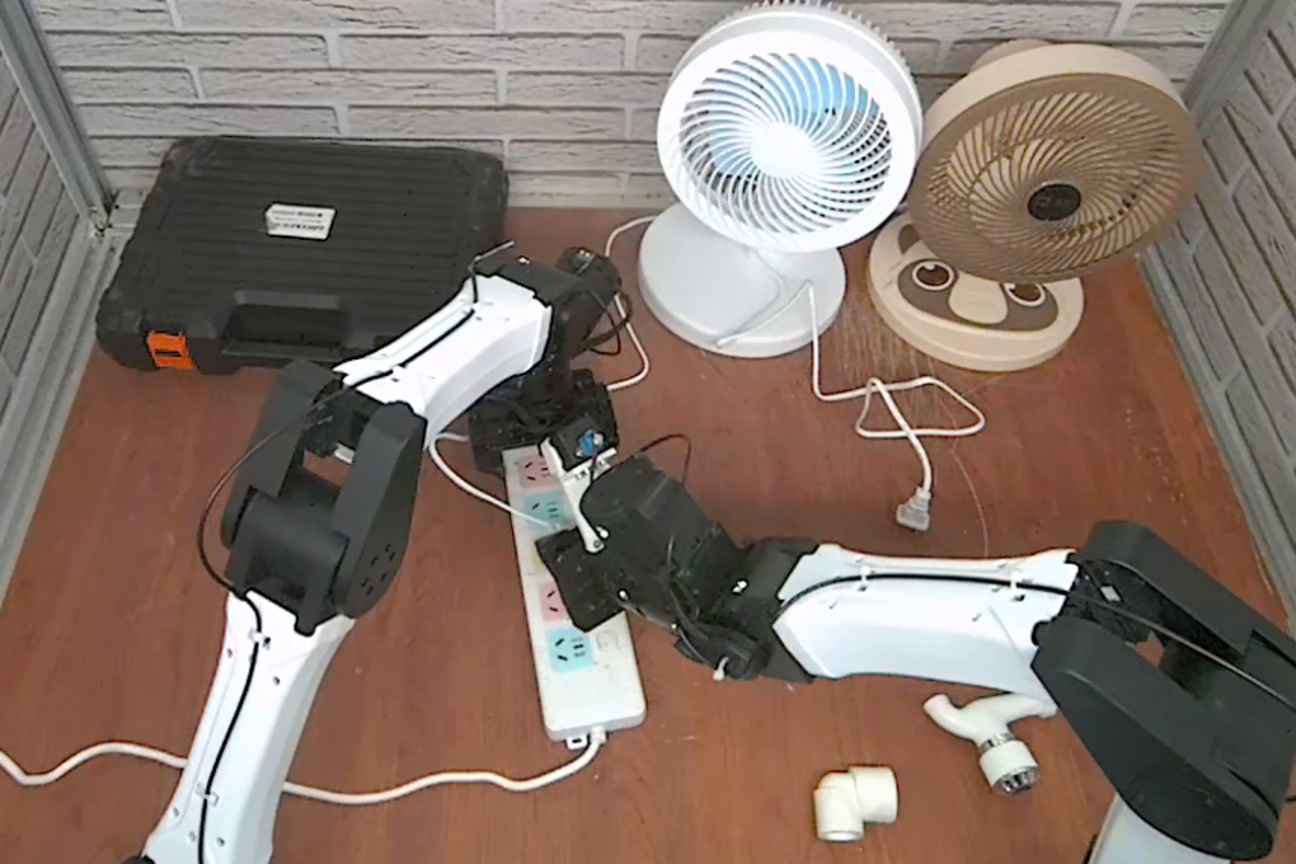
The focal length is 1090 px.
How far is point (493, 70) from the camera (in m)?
1.136
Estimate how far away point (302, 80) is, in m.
1.149
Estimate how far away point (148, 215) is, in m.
1.125
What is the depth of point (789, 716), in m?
0.875
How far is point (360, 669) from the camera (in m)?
0.896
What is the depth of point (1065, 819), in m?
0.831
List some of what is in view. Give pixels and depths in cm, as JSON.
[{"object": "white pvc elbow fitting", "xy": [848, 801], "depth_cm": 80.8}, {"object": "white desk fan", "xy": [790, 130], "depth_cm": 90.4}, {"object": "black plastic tool case", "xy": [240, 256], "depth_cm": 109.9}, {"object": "beige bear desk fan", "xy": [1046, 168], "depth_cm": 91.8}]
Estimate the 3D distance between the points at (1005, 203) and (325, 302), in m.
0.623
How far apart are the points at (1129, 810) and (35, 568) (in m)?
0.861
